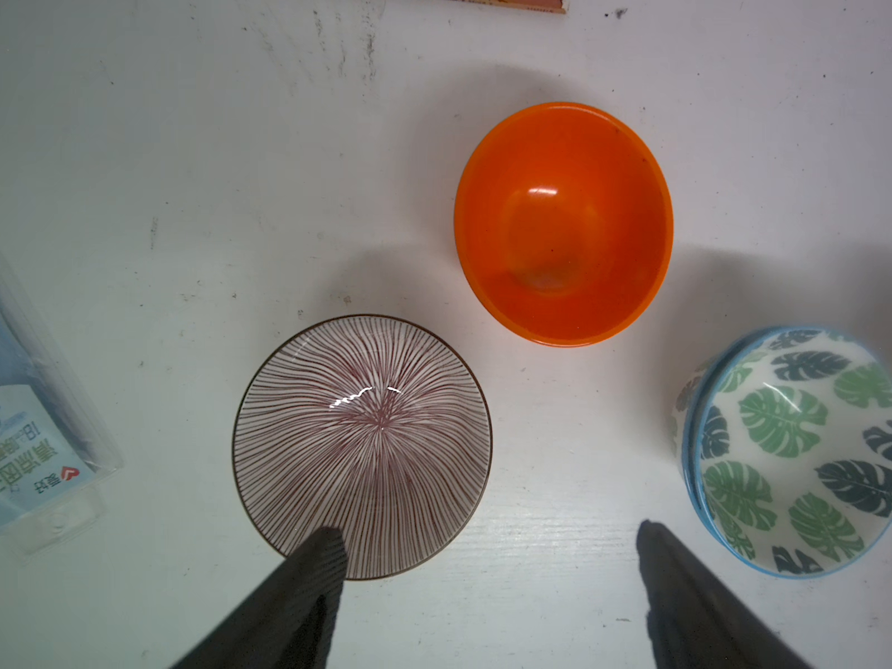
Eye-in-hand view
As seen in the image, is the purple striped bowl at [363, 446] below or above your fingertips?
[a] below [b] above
b
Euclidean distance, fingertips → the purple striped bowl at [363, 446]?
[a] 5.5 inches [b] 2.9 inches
a
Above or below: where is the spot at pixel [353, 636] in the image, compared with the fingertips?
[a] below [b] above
a
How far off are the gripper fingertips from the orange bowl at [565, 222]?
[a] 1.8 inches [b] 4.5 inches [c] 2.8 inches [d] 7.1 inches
d
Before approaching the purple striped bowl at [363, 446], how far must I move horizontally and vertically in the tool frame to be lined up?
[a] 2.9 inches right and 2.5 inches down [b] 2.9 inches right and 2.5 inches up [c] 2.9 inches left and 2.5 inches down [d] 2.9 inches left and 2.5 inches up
c
